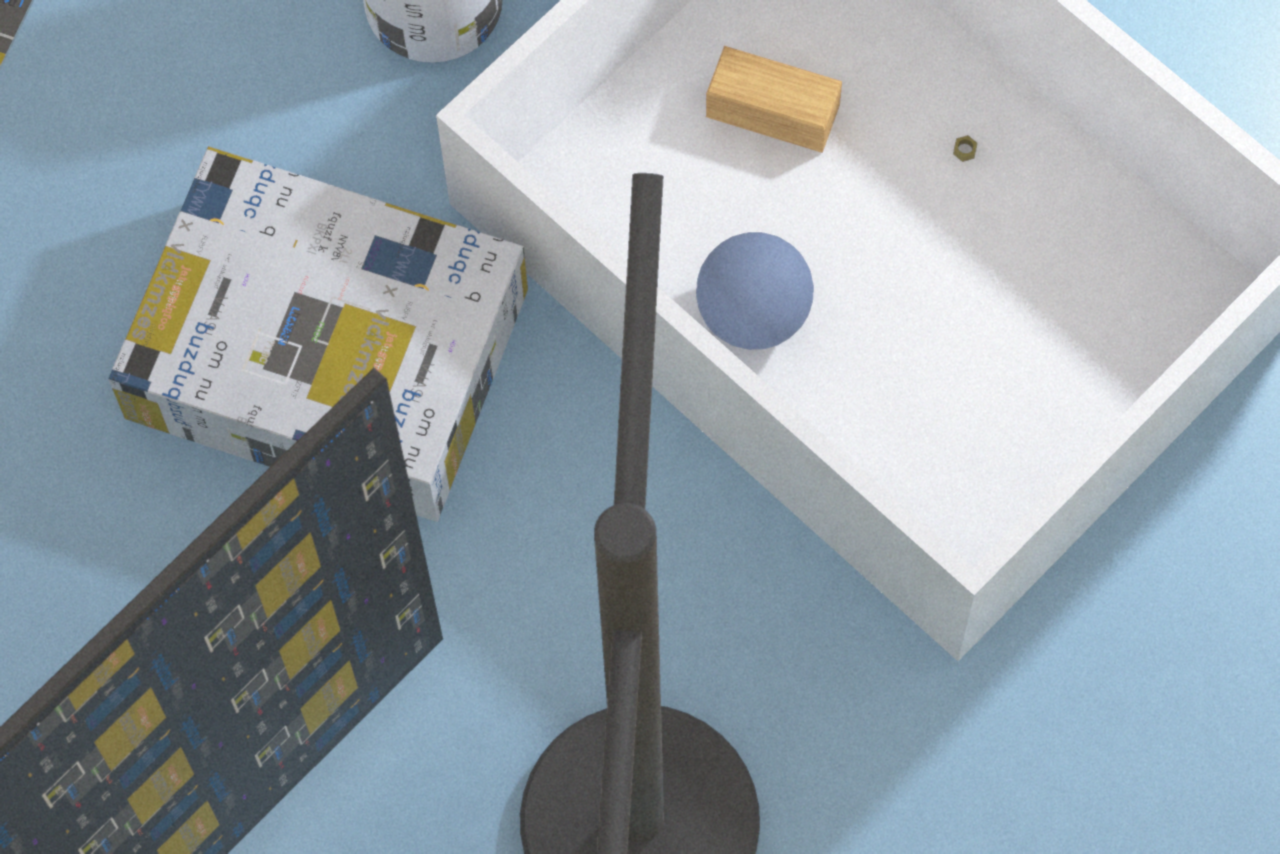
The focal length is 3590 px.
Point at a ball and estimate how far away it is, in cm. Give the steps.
Position in the image: (754, 290)
Edges: (696, 291), (813, 291)
Size in pixels = 813 - 696 = 117 px
Actual size ≈ 6.6 cm
Depth = focal length · actual size / size in pixels = 3590 · 6.6 / 117 = 202.5 cm
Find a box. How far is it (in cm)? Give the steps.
Position in the image: (315, 318)
Edges: (152, 276), (489, 387)
Size in pixels = √((489 - 152)² + (387 - 276)²) = 355 px
Actual size ≈ 19.8 cm
Depth = focal length · actual size / size in pixels = 3590 · 19.8 / 355 = 200.2 cm
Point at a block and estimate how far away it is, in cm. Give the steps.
Position in the image: (773, 99)
Edges: (711, 80), (834, 117)
Size in pixels = √((834 - 711)² + (117 - 80)²) = 128 px
Actual size ≈ 7.5 cm
Depth = focal length · actual size / size in pixels = 3590 · 7.5 / 128 = 210.4 cm
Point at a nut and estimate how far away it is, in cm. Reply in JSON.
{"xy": [965, 155], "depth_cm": 208.6}
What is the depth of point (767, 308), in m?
1.998
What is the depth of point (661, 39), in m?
2.122
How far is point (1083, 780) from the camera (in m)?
1.964
